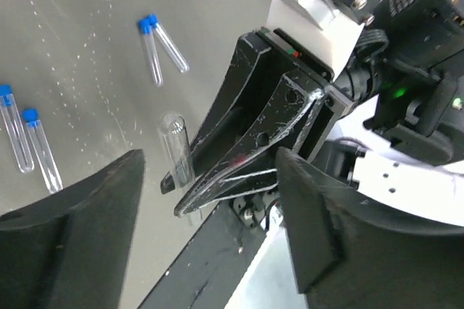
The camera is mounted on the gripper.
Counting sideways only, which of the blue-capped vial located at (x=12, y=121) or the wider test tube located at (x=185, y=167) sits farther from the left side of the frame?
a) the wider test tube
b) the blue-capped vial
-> a) the wider test tube
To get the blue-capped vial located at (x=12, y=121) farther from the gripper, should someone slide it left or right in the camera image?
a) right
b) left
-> b) left
